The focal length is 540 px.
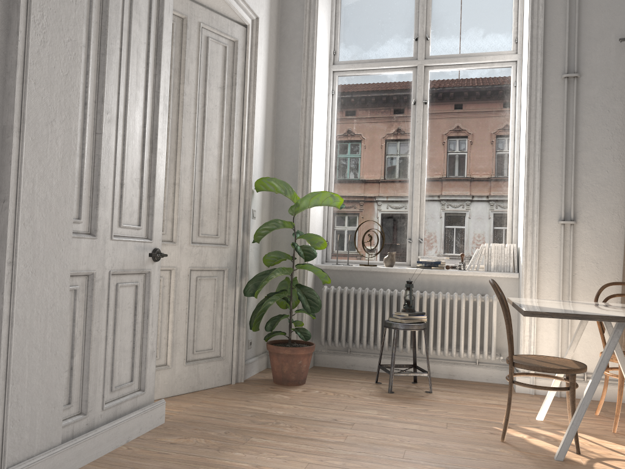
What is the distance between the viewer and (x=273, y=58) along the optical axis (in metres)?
4.87

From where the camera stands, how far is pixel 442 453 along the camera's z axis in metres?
2.86

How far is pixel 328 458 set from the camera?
2.72 metres

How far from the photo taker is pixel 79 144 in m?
2.52

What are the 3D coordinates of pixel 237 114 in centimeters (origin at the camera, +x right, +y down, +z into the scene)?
(-58, -97, 422)

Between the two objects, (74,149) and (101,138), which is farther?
(101,138)

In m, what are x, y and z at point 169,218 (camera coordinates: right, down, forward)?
(-0.99, -0.14, 3.76)

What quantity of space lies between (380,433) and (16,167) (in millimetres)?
2340

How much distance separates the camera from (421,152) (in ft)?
16.6

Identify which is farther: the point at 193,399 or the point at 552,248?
the point at 552,248

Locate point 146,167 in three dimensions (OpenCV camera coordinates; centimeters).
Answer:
(-94, -41, 306)

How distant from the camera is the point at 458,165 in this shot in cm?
500

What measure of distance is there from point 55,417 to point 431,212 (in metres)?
3.64

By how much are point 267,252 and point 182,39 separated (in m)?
1.92

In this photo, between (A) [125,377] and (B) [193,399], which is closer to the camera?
(A) [125,377]

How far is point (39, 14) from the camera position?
7.26ft

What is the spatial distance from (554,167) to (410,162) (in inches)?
50.7

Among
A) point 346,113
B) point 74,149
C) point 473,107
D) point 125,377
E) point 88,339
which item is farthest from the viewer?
point 346,113

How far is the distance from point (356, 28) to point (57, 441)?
4.45 meters

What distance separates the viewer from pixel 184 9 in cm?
382

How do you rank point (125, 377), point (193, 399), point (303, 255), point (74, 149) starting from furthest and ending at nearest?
point (303, 255), point (193, 399), point (125, 377), point (74, 149)

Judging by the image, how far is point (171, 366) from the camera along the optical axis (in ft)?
12.3

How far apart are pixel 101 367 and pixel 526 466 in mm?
2182
